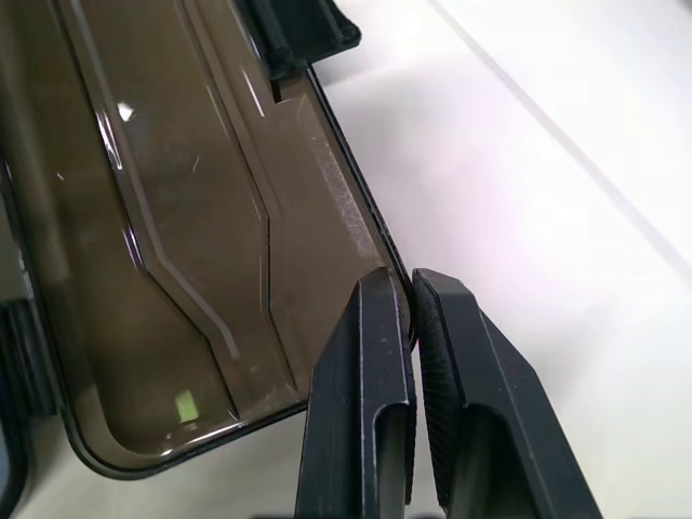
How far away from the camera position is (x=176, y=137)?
4.72 inches

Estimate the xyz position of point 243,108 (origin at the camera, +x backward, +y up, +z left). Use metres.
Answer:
(-0.121, 0.043, 0.028)

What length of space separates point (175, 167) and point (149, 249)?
2.4cm

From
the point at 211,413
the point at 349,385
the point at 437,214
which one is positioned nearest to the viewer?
the point at 349,385

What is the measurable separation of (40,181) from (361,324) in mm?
98

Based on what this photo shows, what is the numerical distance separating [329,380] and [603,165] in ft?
0.628

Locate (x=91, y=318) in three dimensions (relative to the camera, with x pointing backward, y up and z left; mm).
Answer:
(-107, -16, 63)

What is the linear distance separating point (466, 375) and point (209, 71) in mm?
111

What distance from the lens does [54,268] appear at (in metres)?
0.107

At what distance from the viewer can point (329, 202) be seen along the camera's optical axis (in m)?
0.115

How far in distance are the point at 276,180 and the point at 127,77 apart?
2.17 inches

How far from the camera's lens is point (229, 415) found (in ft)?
0.341

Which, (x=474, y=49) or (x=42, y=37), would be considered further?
(x=474, y=49)

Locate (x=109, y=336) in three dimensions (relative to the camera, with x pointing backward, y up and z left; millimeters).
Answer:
(-107, -20, 59)

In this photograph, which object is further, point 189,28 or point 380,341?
point 189,28

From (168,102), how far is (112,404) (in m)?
0.083

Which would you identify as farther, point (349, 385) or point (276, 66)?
point (276, 66)

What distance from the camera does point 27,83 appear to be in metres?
0.119

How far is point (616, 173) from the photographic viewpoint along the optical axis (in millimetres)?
198

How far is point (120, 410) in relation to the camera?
0.102 meters

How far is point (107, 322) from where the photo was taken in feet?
0.355

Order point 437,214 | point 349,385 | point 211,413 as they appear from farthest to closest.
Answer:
point 437,214
point 211,413
point 349,385

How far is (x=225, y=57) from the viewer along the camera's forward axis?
0.124 metres
